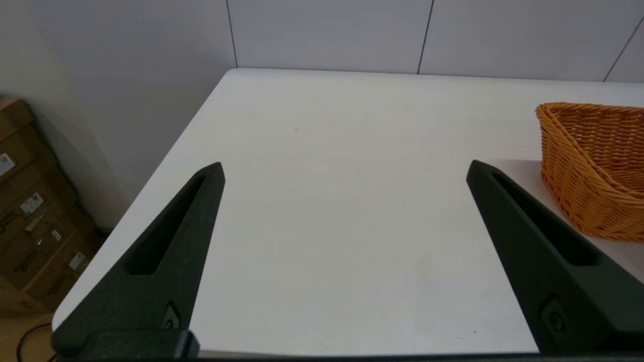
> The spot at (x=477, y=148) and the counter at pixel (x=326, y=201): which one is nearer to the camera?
the counter at pixel (x=326, y=201)
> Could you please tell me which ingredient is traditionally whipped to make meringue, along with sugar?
Egg whites
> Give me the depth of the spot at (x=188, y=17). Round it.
about 0.58 m
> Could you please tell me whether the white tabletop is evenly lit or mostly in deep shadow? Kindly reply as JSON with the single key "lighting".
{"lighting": "evenly lit"}
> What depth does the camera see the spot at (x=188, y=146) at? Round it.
about 0.45 m
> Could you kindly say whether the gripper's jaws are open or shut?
The gripper's jaws are wide open.
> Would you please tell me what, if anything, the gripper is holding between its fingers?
Nothing
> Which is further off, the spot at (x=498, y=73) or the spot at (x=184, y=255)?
the spot at (x=498, y=73)
